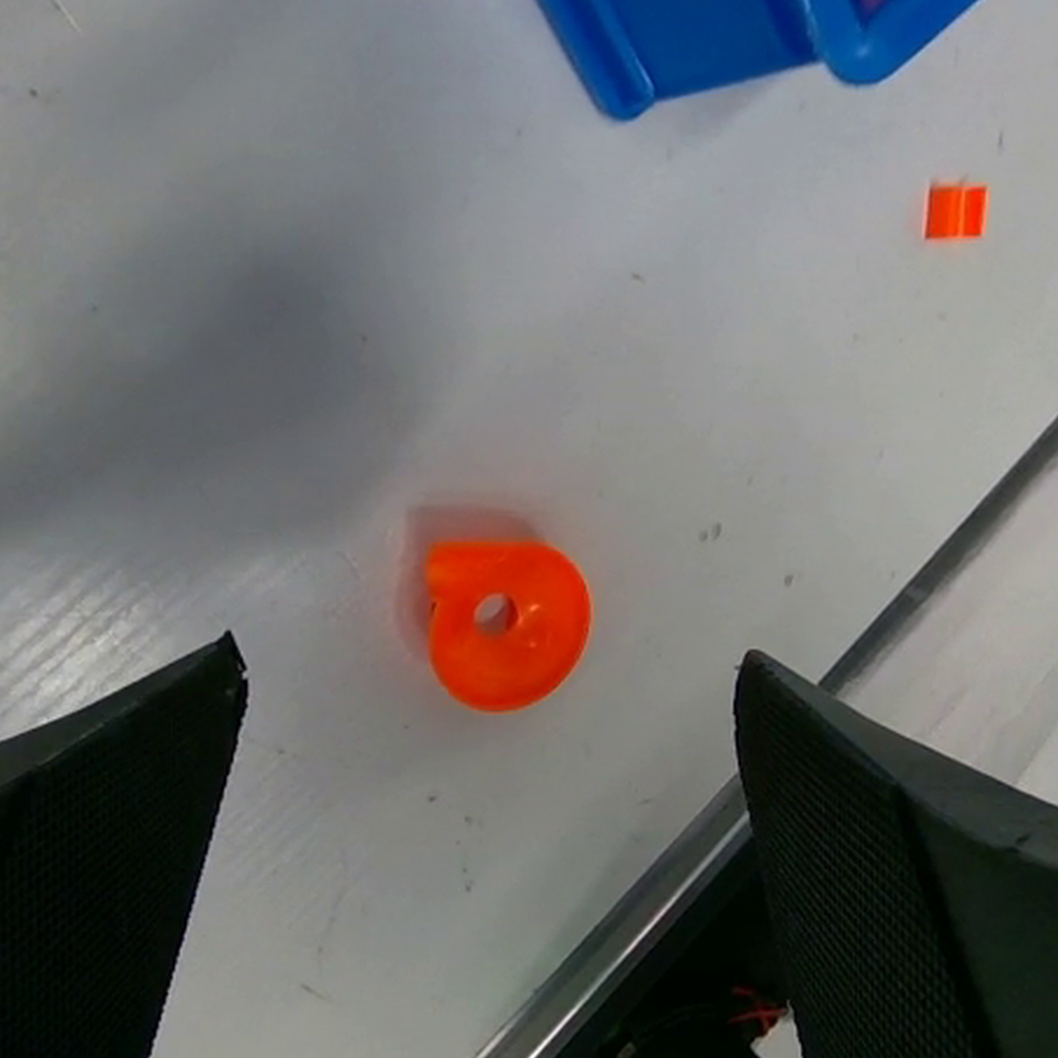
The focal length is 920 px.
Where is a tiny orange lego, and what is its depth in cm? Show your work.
Location: (956, 213)
Endpoints: (926, 212), (984, 212)
Size in pixels = 984 - 926 = 58 px
Physical size: about 2.0 cm
Distance = focal length * physical size / size in pixels = 920 * 2.0 / 58 = 31.7 cm
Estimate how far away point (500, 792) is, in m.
0.28
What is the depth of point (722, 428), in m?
0.28
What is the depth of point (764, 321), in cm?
27.7
